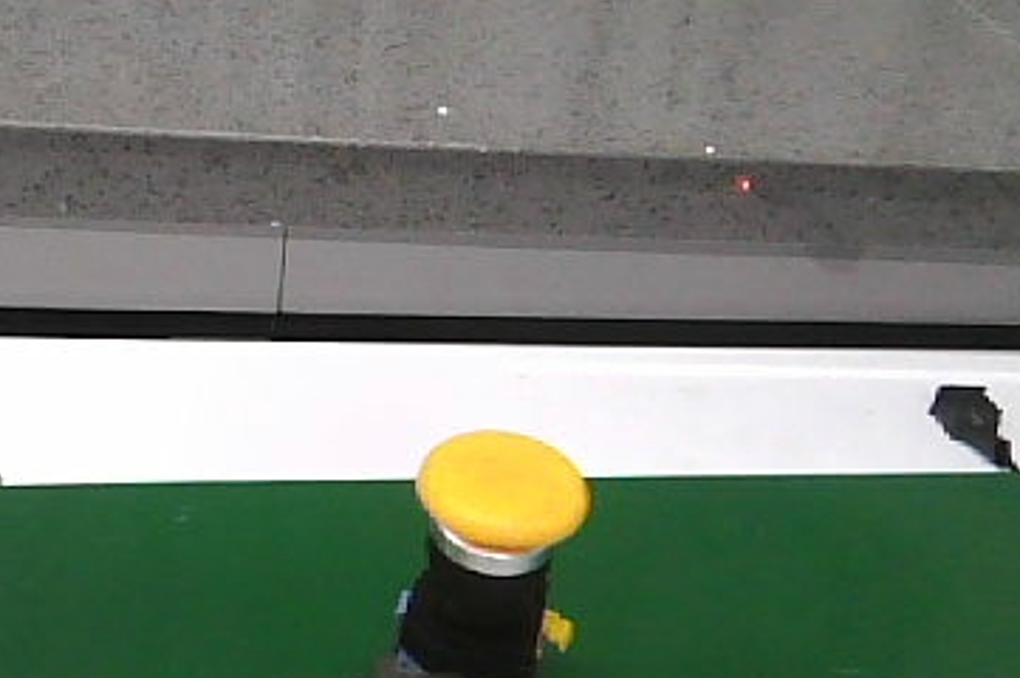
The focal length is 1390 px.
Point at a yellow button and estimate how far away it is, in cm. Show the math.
Pixel: (495, 487)
Edge pixels: (425, 465), (583, 518)
Apparent size = √((583 − 425)² + (518 − 465)²) = 167 px
Real size ≈ 3.7 cm
Distance = focal length × real size / apparent size = 1390 × 3.7 / 167 = 30.8 cm
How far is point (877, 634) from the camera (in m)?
0.390
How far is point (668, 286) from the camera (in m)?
0.617
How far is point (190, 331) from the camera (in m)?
0.616
